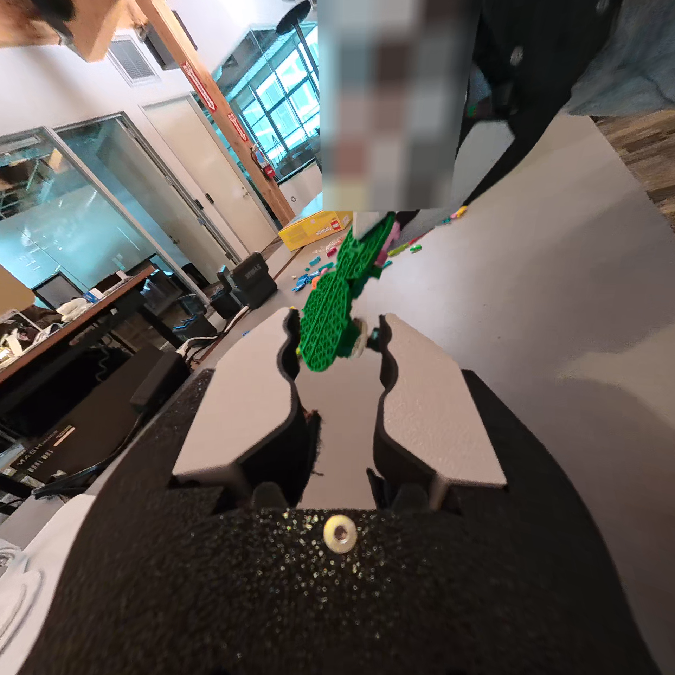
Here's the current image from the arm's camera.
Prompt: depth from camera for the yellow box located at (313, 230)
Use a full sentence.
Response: In this image, the depth of the yellow box located at (313, 230) is roughly 28.1 inches.

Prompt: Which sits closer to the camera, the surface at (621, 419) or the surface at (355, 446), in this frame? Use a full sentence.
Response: In the depth comparison of the surface at (621, 419) and the surface at (355, 446), the closer one is the surface at (621, 419).

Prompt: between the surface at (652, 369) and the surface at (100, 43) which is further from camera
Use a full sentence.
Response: Of the surface at (652, 369) and the surface at (100, 43), the more distant from the viewpoint is the surface at (100, 43).

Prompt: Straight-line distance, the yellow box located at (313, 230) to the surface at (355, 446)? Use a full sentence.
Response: The vector from the yellow box located at (313, 230) to the surface at (355, 446) has a length of 24.3 inches.

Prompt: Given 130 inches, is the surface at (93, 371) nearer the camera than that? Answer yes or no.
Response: Yes.

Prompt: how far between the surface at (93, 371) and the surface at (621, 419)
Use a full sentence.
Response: Measured in 3D, the distance from the surface at (93, 371) to the surface at (621, 419) is 74.5 inches.

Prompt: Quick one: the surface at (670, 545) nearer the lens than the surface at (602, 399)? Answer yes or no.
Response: Yes.

